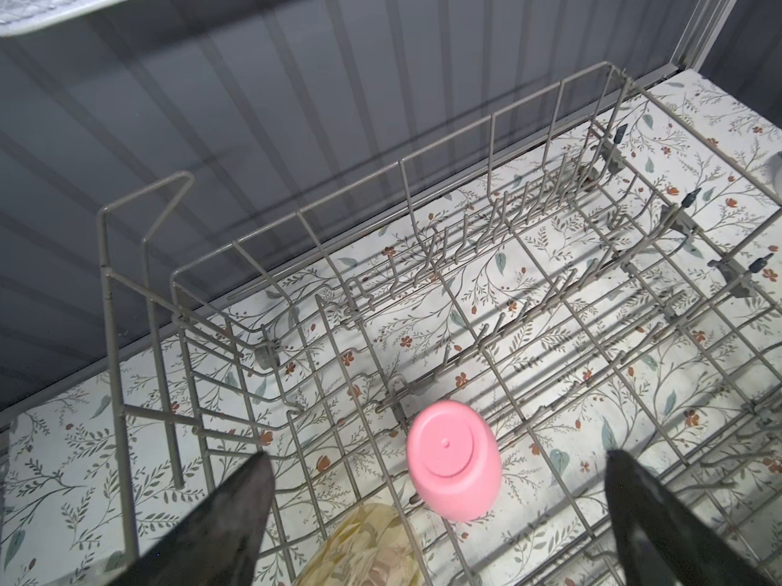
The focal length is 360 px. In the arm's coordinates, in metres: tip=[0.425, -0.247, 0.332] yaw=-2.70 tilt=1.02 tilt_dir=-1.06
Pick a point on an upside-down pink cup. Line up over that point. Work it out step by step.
Upside-down pink cup: pixel (452, 458)
Where the gripper would land: (462, 490)
Offset right in the image ~ -0.006 m
Offset up in the image ~ 0.018 m
Image right, in the arm's axes = (cos(yaw), sin(yaw)) = (cos(-2.70), sin(-2.70)) = (-0.904, -0.427)
Image up, in the arm's axes = (-sin(yaw), cos(yaw)) = (0.427, -0.904)
Move = offset right * image right + offset up * image up = -0.006 * (-0.904, -0.427) + 0.018 * (0.427, -0.904) = (0.013, -0.014) m
New position = tip + move = (0.425, -0.247) + (0.013, -0.014) = (0.438, -0.261) m
Length of the move = sqrt(0.013**2 + (-0.014)**2) = 0.019 m
Lined up before moving (within 0.02 m)? 0.019 < 0.02, so yes
